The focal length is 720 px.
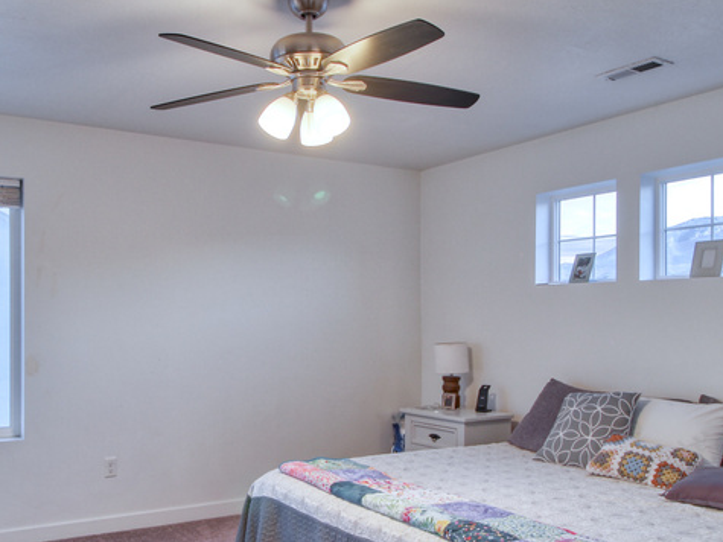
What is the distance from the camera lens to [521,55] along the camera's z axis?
3265 millimetres

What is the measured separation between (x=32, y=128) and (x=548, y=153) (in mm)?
3098

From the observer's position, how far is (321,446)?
5053 millimetres

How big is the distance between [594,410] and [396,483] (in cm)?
134

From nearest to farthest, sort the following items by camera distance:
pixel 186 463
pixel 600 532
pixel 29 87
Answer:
pixel 600 532
pixel 29 87
pixel 186 463

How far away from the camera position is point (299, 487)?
315cm

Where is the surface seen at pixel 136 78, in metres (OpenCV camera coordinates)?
(-1.08, -0.90, 3.41)

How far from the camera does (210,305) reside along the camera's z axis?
4654 mm

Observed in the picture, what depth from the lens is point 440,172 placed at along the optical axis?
5493 millimetres

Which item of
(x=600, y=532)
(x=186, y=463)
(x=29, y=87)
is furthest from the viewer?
(x=186, y=463)

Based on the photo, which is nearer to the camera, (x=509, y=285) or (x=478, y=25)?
(x=478, y=25)

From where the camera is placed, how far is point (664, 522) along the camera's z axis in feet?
8.75

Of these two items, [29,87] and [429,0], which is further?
[29,87]

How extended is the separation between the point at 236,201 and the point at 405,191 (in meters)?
1.41

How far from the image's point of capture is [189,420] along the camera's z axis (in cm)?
451

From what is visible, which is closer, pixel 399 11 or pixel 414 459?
pixel 399 11

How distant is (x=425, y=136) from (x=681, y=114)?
138 cm

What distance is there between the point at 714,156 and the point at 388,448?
2.88 m

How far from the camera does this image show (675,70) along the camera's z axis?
3.55m

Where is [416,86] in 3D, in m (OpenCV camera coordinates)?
(0.18, -0.65, 2.68)

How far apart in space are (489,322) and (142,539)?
2658 mm

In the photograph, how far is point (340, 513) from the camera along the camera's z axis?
2.81 metres

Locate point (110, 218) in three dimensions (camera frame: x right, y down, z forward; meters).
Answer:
(-1.54, -0.31, 4.30)
